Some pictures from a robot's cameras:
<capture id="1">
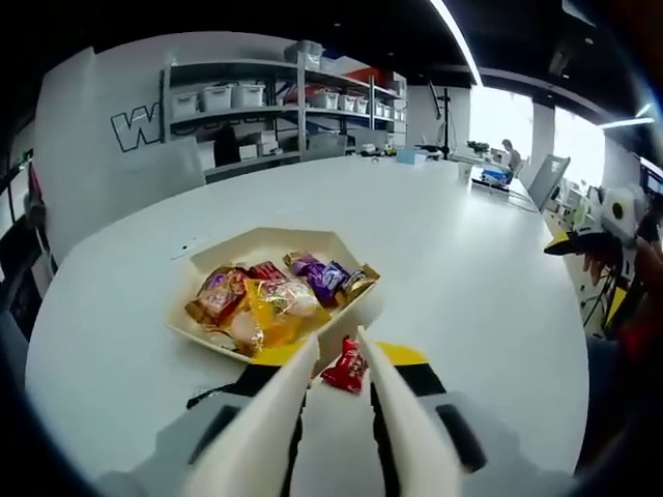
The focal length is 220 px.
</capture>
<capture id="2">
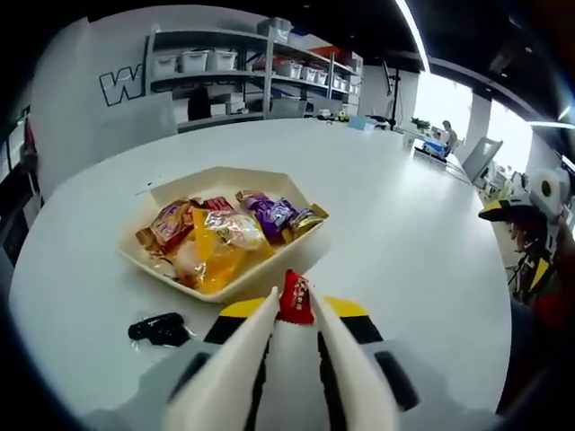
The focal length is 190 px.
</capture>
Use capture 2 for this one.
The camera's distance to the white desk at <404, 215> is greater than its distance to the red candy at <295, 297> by 12.4 centimeters.
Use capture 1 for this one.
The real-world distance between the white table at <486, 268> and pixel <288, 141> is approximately 308.2 centimeters.
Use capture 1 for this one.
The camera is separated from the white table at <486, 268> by 26.0 centimeters.
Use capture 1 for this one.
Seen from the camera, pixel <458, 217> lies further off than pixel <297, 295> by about 25.2 centimeters.
